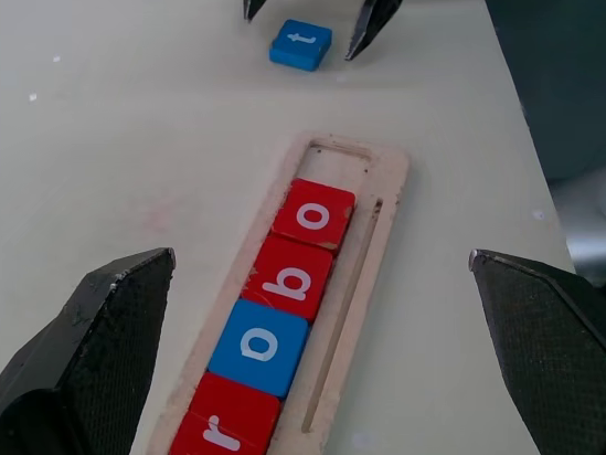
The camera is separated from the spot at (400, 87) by 25.0cm.
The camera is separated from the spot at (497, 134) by 23.1cm.
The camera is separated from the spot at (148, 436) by 15.6cm.
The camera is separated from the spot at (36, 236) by 20.3cm.
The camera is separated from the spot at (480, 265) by 9.9cm.
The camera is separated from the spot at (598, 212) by 35.9cm.
